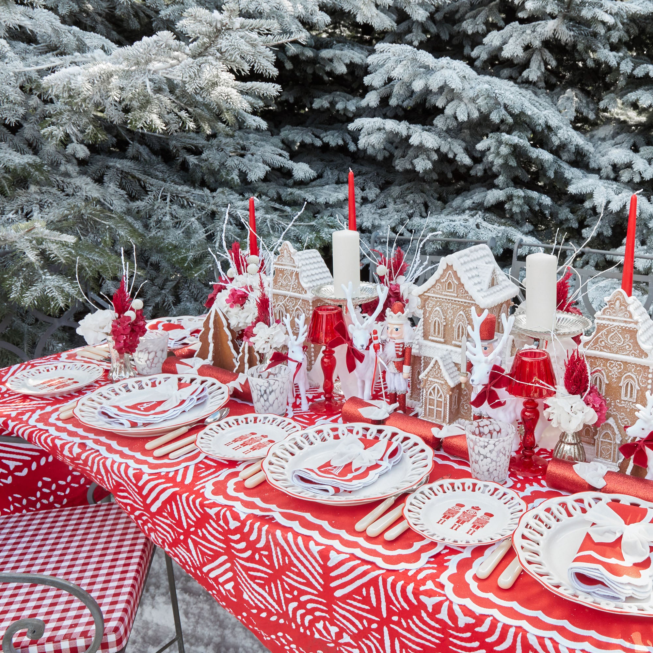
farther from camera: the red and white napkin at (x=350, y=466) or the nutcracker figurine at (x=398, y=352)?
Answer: The nutcracker figurine.
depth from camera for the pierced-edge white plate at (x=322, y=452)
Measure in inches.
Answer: 57.6 in.
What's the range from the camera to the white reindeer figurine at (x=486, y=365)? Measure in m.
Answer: 1.417 m.
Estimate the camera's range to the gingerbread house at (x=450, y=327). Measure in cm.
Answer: 159.8 cm.
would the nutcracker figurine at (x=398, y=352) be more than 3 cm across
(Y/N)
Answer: Y.
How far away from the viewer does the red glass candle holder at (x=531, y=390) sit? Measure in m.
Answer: 1.405 m.
